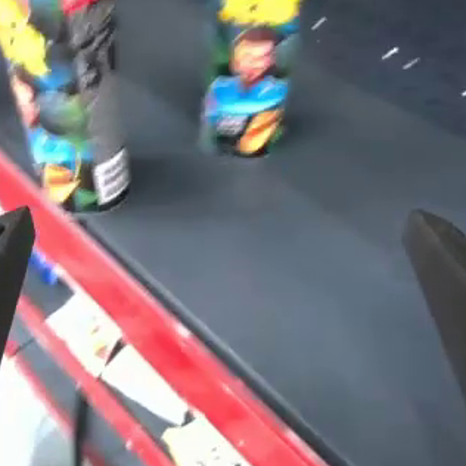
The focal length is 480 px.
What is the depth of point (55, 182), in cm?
30.1
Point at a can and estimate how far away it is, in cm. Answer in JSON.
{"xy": [255, 2], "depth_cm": 27.1}
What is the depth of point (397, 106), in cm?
41.3
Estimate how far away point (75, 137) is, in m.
0.270
